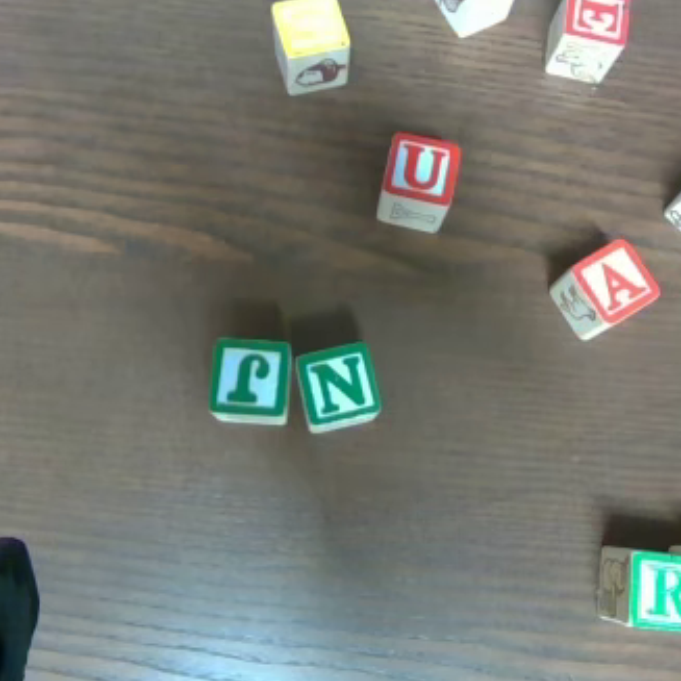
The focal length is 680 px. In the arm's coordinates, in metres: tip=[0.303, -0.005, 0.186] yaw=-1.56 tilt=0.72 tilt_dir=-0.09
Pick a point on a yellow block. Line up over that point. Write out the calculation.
Yellow block: at (309, 19)
Spot straight below the gripper: (318, 542)
Offset right in the image ≈ -0.011 m
Offset up in the image ≈ 0.226 m
Image right, in the arm's axes = (cos(yaw), sin(yaw)) = (cos(-1.56), sin(-1.56)) = (0.011, -1.000)
Image up, in the arm's axes = (-sin(yaw), cos(yaw)) = (1.000, 0.011)
Move = offset right × image right + offset up × image up = -0.011 × (0.011, -1.000) + 0.226 × (1.000, 0.011) = (0.226, 0.013) m
Target = tip + move = (0.303, -0.005) + (0.226, 0.013) = (0.529, 0.008) m
Distance to move = √(0.226² + 0.013²) = 0.226 m
Lined up before the move (within 0.02 m)? 0.226 ≥ 0.02, so no
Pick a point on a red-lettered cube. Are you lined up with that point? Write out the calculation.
Red-lettered cube: at (604, 288)
Spot straight below the gripper: (318, 542)
Offset right in the image ≈ 0.117 m
Offset up in the image ≈ 0.105 m
Image right, in the arm's axes = (cos(yaw), sin(yaw)) = (cos(-1.56), sin(-1.56)) = (0.011, -1.000)
Image up, in the arm's axes = (-sin(yaw), cos(yaw)) = (1.000, 0.011)
Move = offset right × image right + offset up × image up = 0.117 × (0.011, -1.000) + 0.105 × (1.000, 0.011) = (0.106, -0.116) m
Target = tip + move = (0.303, -0.005) + (0.106, -0.116) = (0.409, -0.121) m
Distance to move = √(0.106² + (-0.116)²) = 0.157 m
Lined up (within 0.02 m)? 0.157 ≥ 0.02, so no
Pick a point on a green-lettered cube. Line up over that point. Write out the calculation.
Green-lettered cube: at (255, 361)
Spot straight below the gripper: (318, 542)
Offset right in the image ≈ -0.027 m
Offset up in the image ≈ 0.069 m
Image right, in the arm's axes = (cos(yaw), sin(yaw)) = (cos(-1.56), sin(-1.56)) = (0.011, -1.000)
Image up, in the arm's axes = (-sin(yaw), cos(yaw)) = (1.000, 0.011)
Move = offset right × image right + offset up × image up = -0.027 × (0.011, -1.000) + 0.069 × (1.000, 0.011) = (0.069, 0.028) m
Target = tip + move = (0.303, -0.005) + (0.069, 0.028) = (0.372, 0.023) m
Distance to move = √(0.069² + 0.028²) = 0.074 m
Lined up before the move (within 0.02 m)? 0.074 ≥ 0.02, so no
